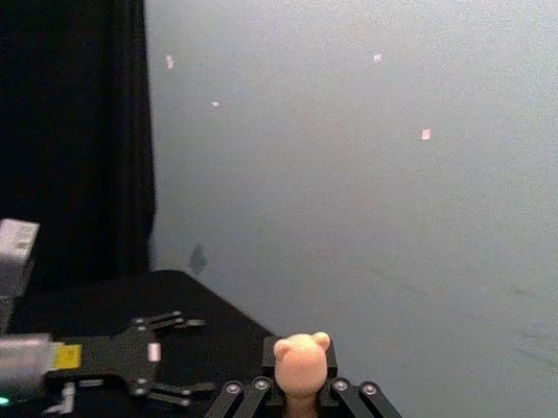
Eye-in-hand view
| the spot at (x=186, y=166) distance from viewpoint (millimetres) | 882 |
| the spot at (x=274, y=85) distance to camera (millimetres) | 646 |
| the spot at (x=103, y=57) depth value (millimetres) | 937 |
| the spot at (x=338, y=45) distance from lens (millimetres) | 544 |
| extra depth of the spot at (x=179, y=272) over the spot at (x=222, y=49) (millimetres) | 191 |
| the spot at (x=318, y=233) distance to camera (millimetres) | 606 |
